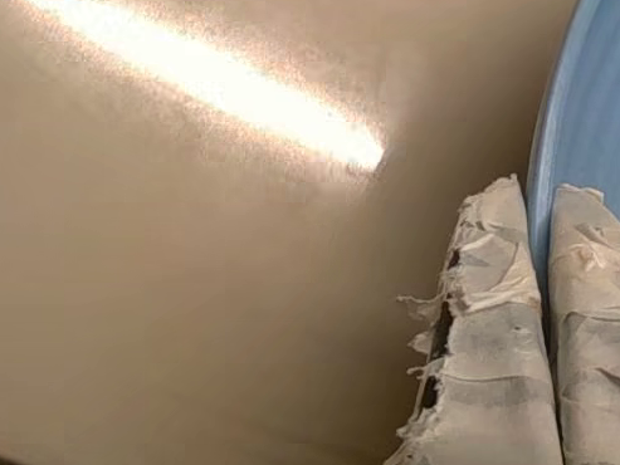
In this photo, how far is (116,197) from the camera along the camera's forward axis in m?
0.180

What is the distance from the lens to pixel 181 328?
0.181 m

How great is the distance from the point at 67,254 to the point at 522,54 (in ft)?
0.366

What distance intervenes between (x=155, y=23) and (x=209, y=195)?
38 mm

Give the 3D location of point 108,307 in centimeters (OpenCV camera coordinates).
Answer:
(-4.0, 1.6, 18.0)

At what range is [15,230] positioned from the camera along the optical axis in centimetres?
17.8

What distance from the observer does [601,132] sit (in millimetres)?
138

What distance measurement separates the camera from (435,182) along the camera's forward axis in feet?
0.617

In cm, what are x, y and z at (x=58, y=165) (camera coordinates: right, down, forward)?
(-5.0, -1.3, 17.9)

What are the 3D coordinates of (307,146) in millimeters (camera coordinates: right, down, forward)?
(1, -19, 185)

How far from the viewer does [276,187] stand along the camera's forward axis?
184 mm

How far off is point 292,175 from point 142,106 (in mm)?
34

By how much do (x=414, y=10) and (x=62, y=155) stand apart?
8.2 centimetres

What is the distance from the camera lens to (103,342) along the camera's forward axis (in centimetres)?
17.9

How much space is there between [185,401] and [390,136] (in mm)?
74

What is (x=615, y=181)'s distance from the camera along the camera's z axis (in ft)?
0.463

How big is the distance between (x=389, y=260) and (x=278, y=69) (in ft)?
0.160

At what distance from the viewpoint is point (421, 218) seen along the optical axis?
7.38 inches
